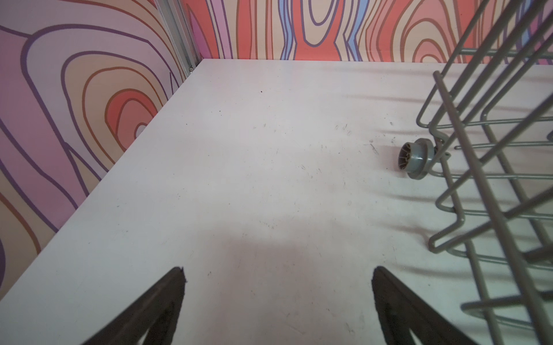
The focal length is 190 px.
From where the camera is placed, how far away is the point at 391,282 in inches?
3.16

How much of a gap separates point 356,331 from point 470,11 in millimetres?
462

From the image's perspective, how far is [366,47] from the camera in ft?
1.211

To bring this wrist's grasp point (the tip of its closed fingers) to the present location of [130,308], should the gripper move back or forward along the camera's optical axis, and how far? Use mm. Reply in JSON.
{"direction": "back", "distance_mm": 27}

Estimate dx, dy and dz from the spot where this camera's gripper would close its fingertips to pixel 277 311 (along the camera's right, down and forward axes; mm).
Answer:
(0, 45, 45)

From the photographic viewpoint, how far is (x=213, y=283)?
0.500 ft

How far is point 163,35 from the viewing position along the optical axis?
1.212ft

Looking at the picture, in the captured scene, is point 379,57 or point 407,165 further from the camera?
point 379,57

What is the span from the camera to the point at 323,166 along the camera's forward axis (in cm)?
21.4

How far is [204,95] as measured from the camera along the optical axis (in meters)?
0.318

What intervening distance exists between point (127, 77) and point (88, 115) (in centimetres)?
8.5

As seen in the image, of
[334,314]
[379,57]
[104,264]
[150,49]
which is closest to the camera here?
[334,314]

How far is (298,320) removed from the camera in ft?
0.444

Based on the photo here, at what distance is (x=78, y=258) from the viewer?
0.172 metres

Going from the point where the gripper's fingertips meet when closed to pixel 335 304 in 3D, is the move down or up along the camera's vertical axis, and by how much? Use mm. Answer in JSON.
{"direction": "down", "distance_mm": 40}

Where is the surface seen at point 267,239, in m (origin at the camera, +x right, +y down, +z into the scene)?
(-0.010, 0.058, 0.170)

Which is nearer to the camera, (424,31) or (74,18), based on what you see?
(74,18)

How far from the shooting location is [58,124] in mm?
232

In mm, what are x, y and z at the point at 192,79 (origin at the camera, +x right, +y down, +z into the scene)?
(-156, -153, 352)

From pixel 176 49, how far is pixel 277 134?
0.316 meters

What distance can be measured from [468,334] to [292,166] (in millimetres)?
174

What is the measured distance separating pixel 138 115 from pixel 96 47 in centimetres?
9.9

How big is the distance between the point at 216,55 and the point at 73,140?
0.991 feet

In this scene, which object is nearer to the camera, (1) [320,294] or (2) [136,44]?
(1) [320,294]

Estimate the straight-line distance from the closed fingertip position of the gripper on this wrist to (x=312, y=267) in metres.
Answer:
0.070

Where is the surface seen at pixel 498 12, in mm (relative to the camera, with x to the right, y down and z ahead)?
(349, -232, 305)

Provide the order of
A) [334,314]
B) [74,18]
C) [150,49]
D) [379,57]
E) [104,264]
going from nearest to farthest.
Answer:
[334,314] < [104,264] < [74,18] < [150,49] < [379,57]
